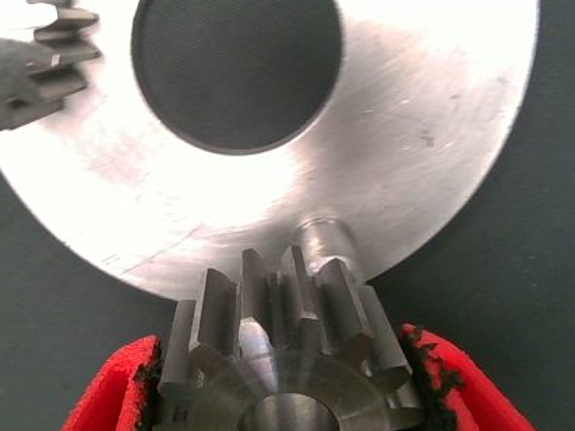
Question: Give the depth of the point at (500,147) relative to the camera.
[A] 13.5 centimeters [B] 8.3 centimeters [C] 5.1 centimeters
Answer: A

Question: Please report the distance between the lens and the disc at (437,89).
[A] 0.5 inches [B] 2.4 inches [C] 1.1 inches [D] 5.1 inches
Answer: D

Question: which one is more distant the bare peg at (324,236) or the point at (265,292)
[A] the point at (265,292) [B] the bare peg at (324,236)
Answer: B

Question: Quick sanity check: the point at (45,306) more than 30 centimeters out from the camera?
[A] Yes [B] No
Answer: B

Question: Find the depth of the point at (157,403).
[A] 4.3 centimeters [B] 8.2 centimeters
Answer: B

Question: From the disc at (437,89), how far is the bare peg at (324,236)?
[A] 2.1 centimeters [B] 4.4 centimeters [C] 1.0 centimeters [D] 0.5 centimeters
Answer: B

